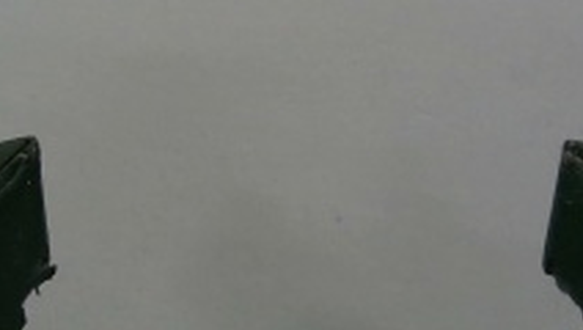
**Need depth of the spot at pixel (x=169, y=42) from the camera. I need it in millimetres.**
176 mm

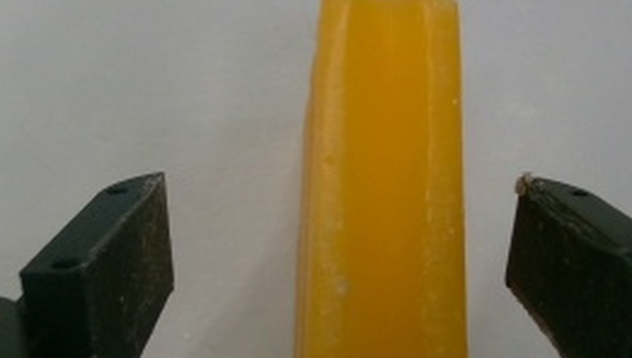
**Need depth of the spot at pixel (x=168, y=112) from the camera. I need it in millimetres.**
179 mm

